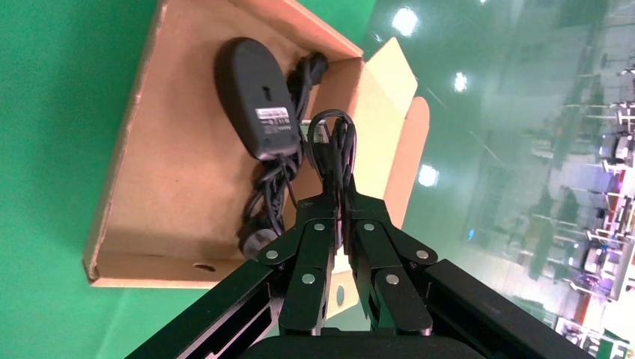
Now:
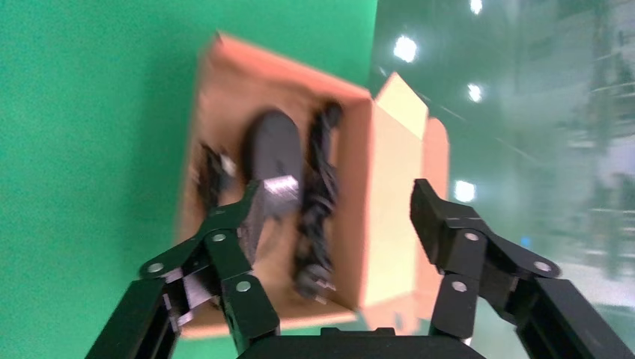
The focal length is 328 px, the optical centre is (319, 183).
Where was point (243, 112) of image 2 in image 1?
[216, 38]
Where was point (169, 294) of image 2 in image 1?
on the gripper
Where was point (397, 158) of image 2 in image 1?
[373, 130]
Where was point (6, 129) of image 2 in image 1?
out of view
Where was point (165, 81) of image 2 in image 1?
out of view
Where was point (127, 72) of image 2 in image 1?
out of view
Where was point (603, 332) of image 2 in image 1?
on the gripper
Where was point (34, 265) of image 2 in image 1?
out of view
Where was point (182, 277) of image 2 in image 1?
on the gripper
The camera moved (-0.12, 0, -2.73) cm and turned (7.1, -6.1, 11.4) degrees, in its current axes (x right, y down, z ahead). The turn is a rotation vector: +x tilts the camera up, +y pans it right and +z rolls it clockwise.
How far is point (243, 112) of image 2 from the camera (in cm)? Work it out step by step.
In image 1: (216, 38)
Lens distortion: small
Without the rotation = (216, 38) rotated by (-7.1, 6.1, -11.4) degrees = (236, 105)
Shift in x = 236 - 243 = -7 px, too small to triangulate
Depth by eye ≈ 32.1 cm
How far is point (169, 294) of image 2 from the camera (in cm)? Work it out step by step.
In image 1: it moves with the camera, so can't triangulate
Depth by eye ≈ 9.5 cm
